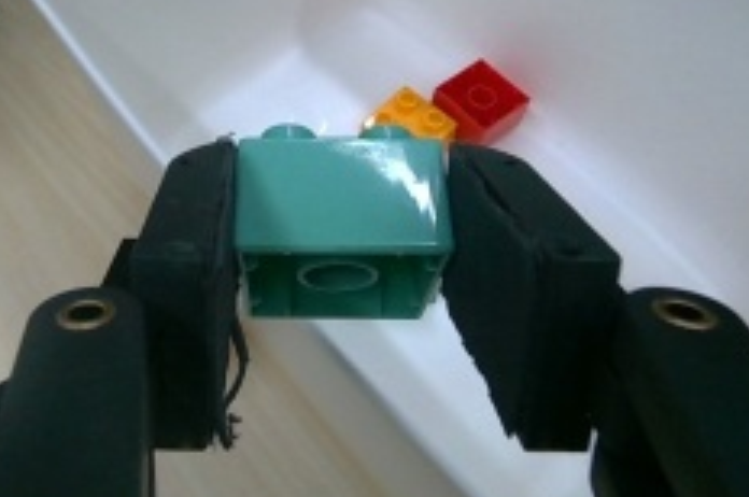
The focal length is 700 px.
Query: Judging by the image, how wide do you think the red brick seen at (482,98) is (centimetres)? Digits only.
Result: 3.4
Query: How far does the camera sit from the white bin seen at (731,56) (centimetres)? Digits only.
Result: 23.8
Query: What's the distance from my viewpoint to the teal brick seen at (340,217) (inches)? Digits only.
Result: 3.8
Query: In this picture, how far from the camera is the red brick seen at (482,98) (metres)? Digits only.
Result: 0.323
